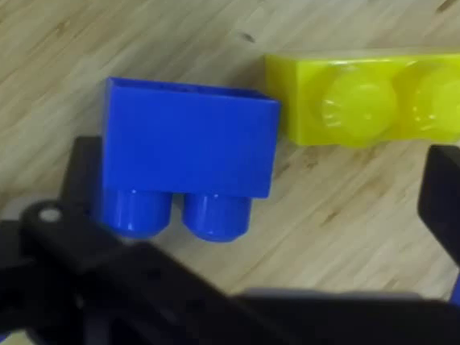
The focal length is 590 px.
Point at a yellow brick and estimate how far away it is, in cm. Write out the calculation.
Pixel: (402, 98)
Edge pixels: (417, 55), (419, 140)
Size in the image = sqrt((419 - 417)^2 + (140 - 55)^2) = 85 px
Physical size ≈ 3.1 cm
Depth = focal length * physical size / size in the image = 590 * 3.1 / 85 = 21.5 cm
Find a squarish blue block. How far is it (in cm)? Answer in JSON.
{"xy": [192, 140], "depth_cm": 21.6}
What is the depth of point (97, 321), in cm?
9.5
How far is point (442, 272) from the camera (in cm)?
27.6
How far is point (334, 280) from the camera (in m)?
0.268
